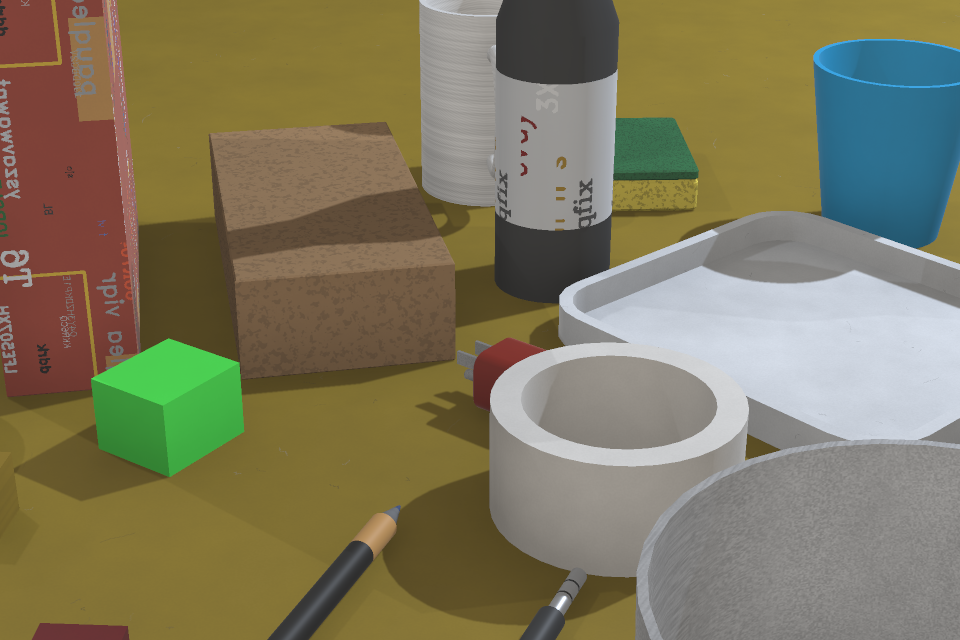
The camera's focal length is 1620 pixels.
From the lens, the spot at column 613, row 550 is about 59.9 cm away.
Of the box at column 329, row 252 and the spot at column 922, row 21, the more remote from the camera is the spot at column 922, row 21.
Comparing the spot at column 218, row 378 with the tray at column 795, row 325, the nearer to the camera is the spot at column 218, row 378.
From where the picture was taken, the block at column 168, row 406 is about 65.6 cm away.
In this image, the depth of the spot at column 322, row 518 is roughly 64.0 cm.
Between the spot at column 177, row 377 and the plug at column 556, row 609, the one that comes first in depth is the plug at column 556, row 609.
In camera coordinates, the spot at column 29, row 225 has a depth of 69.7 cm.
